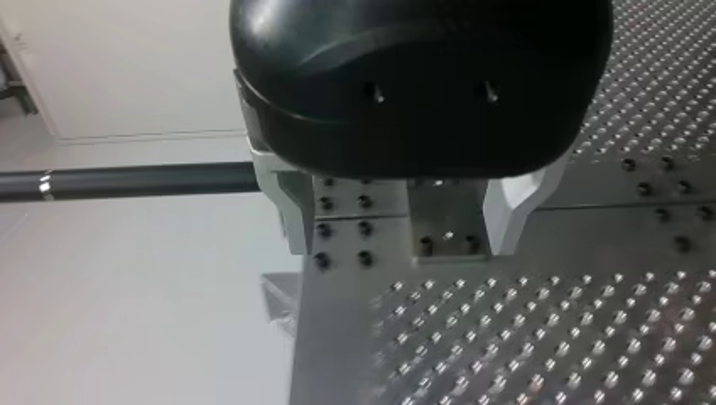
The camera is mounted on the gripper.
* **the point at (672, 75) distance to camera:** 52 cm
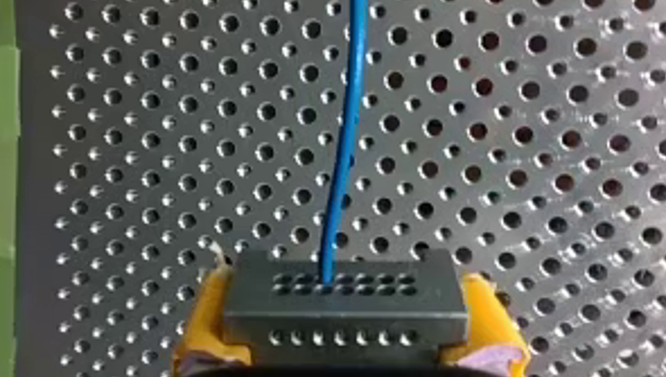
* **the point at (606, 53) distance to camera:** 29 cm
